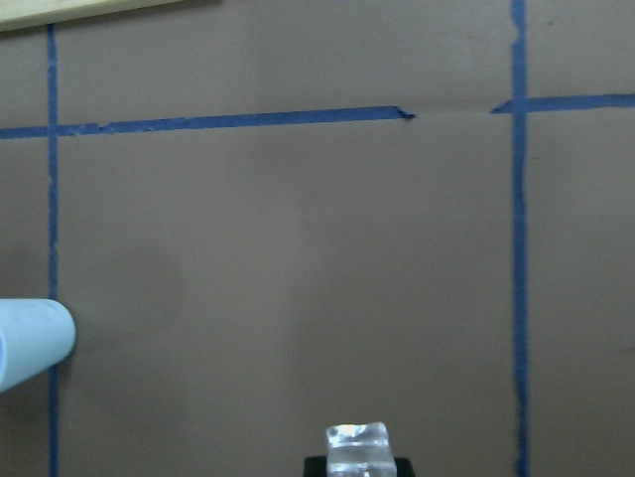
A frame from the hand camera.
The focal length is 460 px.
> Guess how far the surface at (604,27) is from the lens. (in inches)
12 inches
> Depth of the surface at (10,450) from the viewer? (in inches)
17 inches
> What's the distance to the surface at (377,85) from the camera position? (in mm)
349 millimeters
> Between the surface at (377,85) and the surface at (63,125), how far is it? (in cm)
28 centimeters
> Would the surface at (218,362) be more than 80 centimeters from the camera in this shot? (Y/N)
N
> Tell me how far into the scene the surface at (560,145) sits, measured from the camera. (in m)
0.32 meters
